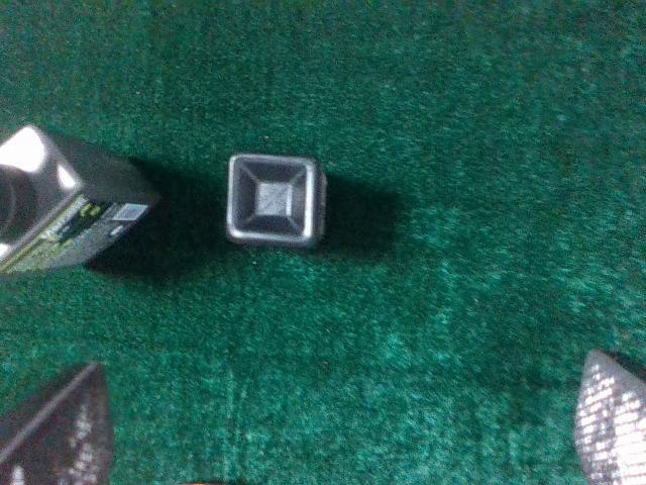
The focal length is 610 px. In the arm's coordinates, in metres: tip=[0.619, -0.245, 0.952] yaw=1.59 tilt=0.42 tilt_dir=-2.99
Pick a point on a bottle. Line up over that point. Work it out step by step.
Bottle: at (61, 202)
Spot straight below the gripper: (352, 307)
Gap right in the picture ≈ -0.116 m
Gap up in the picture ≈ 0.052 m
Picture right, in the arm's axes = (cos(yaw), sin(yaw)) = (cos(1.59), sin(1.59)) = (-0.019, 1.000)
Picture up, in the arm's axes = (-sin(yaw), cos(yaw)) = (-1.000, -0.019)
Move = gap right × picture right + gap up × picture up = -0.116 × (-0.019, 1.000) + 0.052 × (-1.000, -0.019) = (-0.050, -0.117) m
Goal = tip + move = (0.619, -0.245) + (-0.050, -0.117) = (0.569, -0.362) m
Distance to move = √((-0.050)² + (-0.117)²) = 0.127 m
Lined up before moving (within 0.02 m)? 0.127 ≥ 0.02, so no
